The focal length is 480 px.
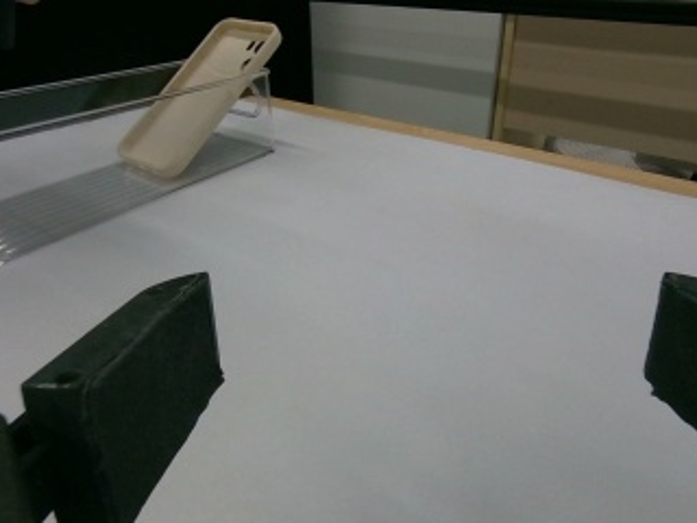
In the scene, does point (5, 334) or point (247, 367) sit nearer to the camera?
point (247, 367)

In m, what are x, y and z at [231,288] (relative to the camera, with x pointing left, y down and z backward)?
(0.064, 0.015, -0.271)

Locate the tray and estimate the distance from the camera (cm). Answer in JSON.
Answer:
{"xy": [59, 205], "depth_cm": 35.9}

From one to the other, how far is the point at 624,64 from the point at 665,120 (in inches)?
7.45

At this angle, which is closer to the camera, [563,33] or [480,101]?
[563,33]

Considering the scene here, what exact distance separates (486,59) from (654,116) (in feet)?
1.638

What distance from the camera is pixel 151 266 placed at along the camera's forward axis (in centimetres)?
29.3

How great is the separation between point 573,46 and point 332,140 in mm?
1105

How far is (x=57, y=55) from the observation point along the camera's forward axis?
106.8cm

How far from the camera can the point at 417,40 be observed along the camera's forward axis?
150.6 centimetres

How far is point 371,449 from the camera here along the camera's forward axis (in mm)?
179

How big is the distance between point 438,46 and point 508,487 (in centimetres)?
152.8

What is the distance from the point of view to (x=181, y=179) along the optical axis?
395 millimetres

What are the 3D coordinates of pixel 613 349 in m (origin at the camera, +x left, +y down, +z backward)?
(-0.127, 0.042, -0.216)

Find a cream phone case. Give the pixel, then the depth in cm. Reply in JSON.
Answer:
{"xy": [199, 96], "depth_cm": 40.0}

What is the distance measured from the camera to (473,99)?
1.475m

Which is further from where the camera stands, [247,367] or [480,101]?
[480,101]

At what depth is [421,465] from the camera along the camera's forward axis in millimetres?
173

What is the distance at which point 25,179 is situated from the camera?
0.340 m
